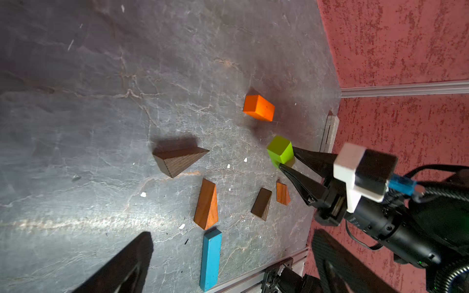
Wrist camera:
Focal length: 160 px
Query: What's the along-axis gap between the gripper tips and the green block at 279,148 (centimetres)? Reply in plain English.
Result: Counting only the direction the gripper points, the green block at 279,148 is ahead of the jaw tips by 17.1 cm.
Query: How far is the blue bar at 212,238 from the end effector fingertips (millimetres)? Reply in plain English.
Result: Measured at the fingertips, my distance to the blue bar at 212,238 is 205 mm.
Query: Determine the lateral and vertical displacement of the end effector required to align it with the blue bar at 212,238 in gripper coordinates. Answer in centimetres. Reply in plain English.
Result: To center the blue bar at 212,238 on the tool axis, the gripper moves 3.3 cm to the left and 16.5 cm down.
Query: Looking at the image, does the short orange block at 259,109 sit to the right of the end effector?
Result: Yes
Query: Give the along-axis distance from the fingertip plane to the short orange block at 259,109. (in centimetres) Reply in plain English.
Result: Along the tool axis, the short orange block at 259,109 sits beyond the tool tip by 22.5 cm.
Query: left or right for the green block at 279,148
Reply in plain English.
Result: From the hand's current position, the green block at 279,148 is to the right.
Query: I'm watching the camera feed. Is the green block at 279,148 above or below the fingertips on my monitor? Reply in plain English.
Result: The green block at 279,148 appears above the fingertips in the image.
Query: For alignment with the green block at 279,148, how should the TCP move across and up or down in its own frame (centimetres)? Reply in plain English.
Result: The in-plane displacement from the gripper axis to the green block at 279,148 amounts to 7.4 cm to the right and 3.5 cm down.
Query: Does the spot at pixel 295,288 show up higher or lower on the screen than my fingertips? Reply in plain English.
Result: In the picture, the spot at pixel 295,288 appears lower than the fingertips.
